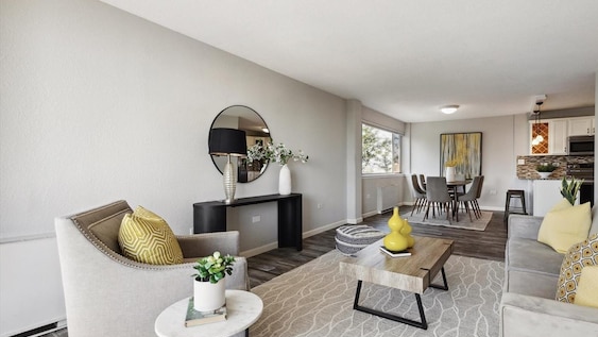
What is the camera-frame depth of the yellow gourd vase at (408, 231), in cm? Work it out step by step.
Edge pixels: (402, 220), (413, 245)
True span parallel to the image plane ~ 23.9 cm
Span in pixels = sqrt((413 - 402)**2 + (245 - 220)**2) = 27 px
Focal length ~ 290 px
Depth = focal length * true span / span in pixels = 290 * 23.9 / 27 = 256.7 cm
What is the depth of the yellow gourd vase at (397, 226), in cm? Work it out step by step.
Edge pixels: (394, 207), (402, 251)
True span parallel to the image plane ~ 37.0 cm
Span in pixels = sqrt((402 - 394)**2 + (251 - 207)**2) = 45 px
Depth = focal length * true span / span in pixels = 290 * 37.0 / 45 = 238.4 cm
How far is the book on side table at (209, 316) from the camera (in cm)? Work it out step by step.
Edge pixels: (186, 312), (227, 312)
True span parallel to the image plane ~ 17.5 cm
Span in pixels = 227 - 186 = 41 px
Depth = focal length * true span / span in pixels = 290 * 17.5 / 41 = 123.8 cm
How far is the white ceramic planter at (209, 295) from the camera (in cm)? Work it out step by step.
Edge pixels: (208, 281), (208, 312)
True span parallel to the image plane ~ 13.5 cm
Span in pixels = 312 - 281 = 31 px
Depth = focal length * true span / span in pixels = 290 * 13.5 / 31 = 126.3 cm
